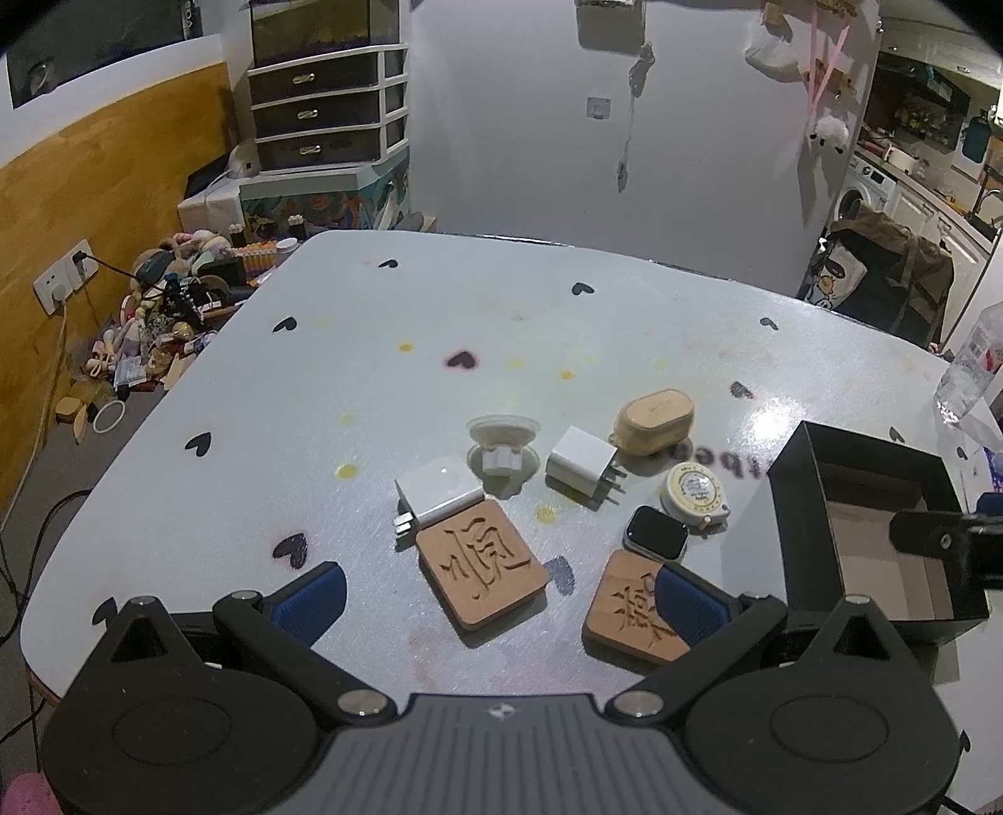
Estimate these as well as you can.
(1) Give the 3D coordinates of the round tape measure relative to the camera origin, in metres, with the axis convention x right, y down, z forward.
Solution: [0.148, 0.025, 0.341]
(2) Could you estimate the x, y, z coordinates of the white adapter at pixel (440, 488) relative to the camera? I'd like them in metres, and the axes are x right, y down, z forward.
Solution: [-0.041, 0.021, 0.324]
